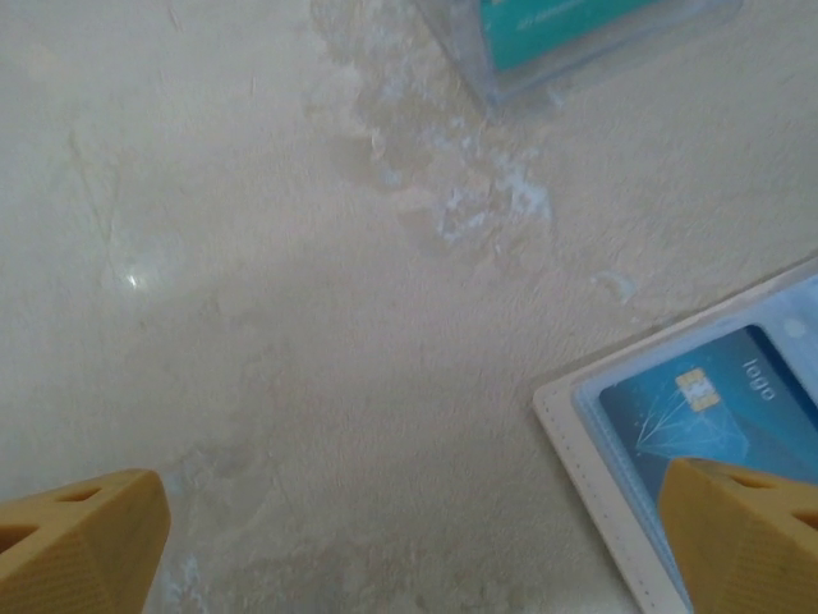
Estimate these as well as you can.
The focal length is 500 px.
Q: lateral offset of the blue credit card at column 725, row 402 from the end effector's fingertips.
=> Right by 3.6in.
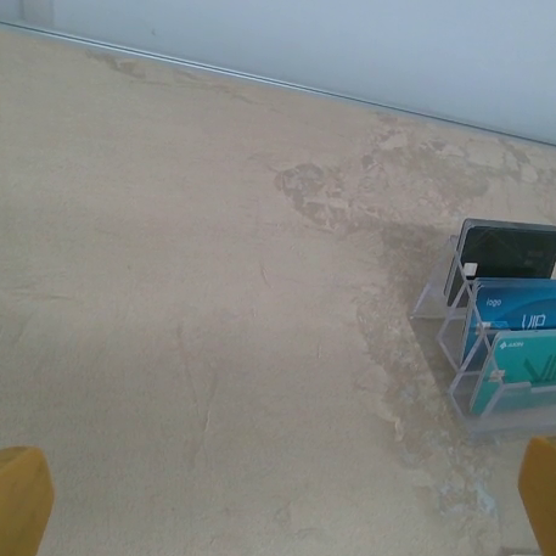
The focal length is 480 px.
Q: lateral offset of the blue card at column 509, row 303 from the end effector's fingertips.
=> Right by 5.8in.
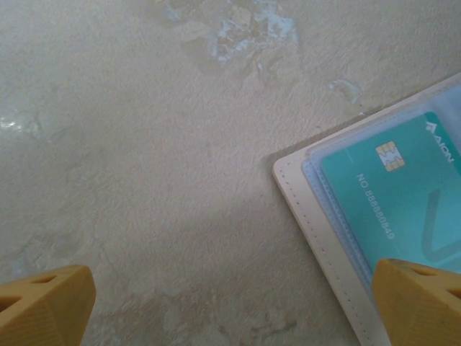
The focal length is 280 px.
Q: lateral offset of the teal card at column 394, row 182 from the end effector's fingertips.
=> Right by 2.6in.
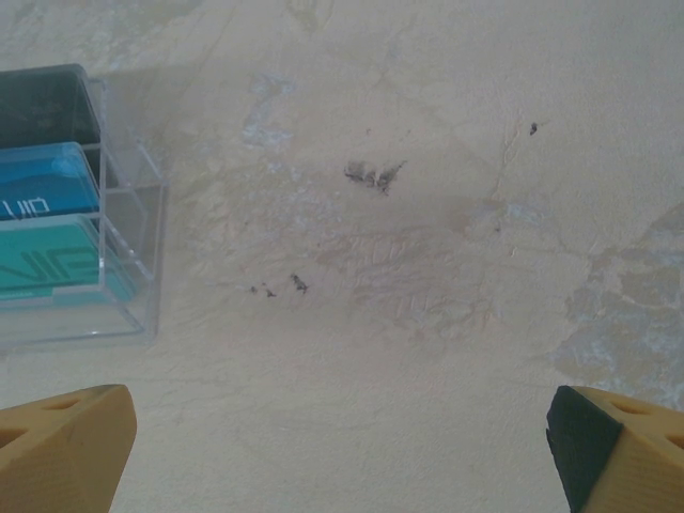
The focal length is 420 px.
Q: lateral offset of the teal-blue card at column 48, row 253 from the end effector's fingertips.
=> Left by 5.5in.
